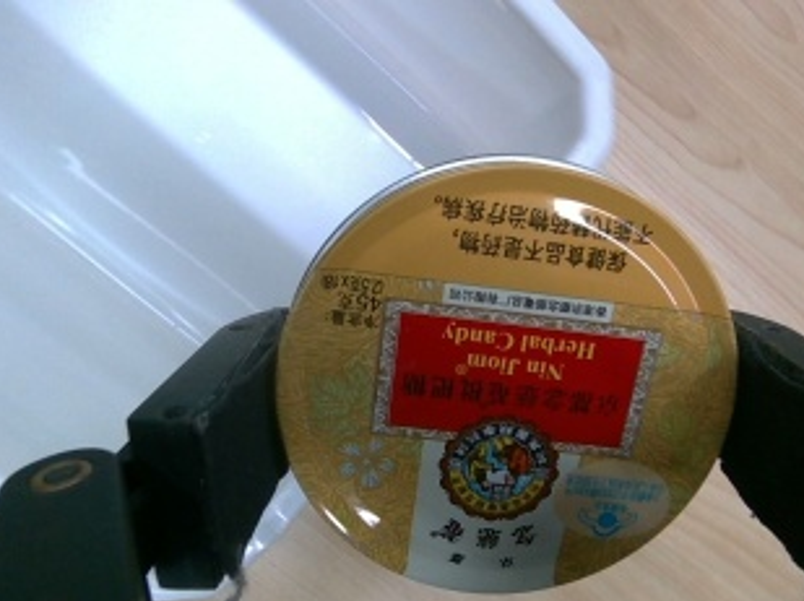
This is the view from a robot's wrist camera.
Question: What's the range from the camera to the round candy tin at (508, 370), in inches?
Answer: Its depth is about 3.2 inches.

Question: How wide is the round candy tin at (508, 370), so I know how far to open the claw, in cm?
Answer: The round candy tin at (508, 370): about 6.8 centimeters.

